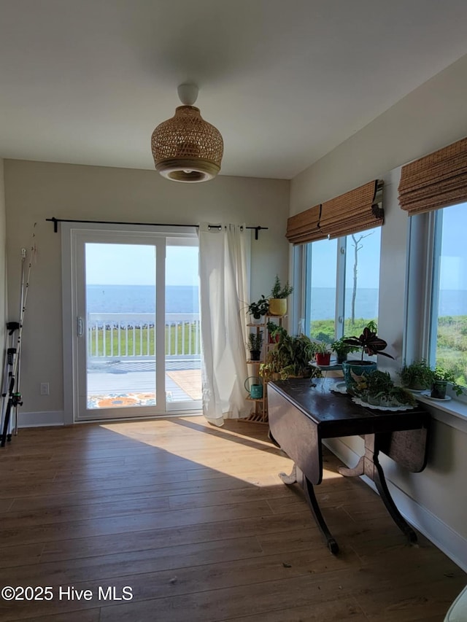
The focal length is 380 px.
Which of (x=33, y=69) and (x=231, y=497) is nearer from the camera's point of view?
(x=33, y=69)

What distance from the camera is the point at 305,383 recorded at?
2494 mm

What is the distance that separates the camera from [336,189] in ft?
9.80

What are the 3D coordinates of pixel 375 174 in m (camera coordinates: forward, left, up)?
(2.49, -0.94, 0.90)

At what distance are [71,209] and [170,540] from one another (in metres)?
2.86

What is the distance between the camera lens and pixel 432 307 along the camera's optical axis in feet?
7.02

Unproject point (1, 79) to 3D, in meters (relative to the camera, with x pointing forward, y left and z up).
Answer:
(2.00, 1.24, 1.23)

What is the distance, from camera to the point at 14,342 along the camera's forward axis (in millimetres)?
3422

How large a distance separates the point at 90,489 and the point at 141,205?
2.46 m

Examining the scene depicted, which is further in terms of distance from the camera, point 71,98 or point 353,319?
point 353,319

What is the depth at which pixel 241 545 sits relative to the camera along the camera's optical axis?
1.91 m

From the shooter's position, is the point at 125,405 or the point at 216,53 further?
the point at 125,405

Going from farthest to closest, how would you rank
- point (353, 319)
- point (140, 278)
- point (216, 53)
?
point (140, 278) → point (353, 319) → point (216, 53)

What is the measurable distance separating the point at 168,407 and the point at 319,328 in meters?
1.70

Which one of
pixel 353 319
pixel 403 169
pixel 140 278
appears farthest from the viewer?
pixel 140 278

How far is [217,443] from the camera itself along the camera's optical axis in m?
3.14

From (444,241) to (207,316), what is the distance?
215cm

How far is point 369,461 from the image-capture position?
2.26 meters

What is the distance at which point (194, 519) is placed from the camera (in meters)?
2.12

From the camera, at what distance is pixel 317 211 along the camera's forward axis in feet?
10.4

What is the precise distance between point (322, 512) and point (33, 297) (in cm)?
296

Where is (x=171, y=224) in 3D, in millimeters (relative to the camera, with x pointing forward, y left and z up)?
(3643, 603, 833)

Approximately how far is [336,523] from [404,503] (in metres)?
0.42
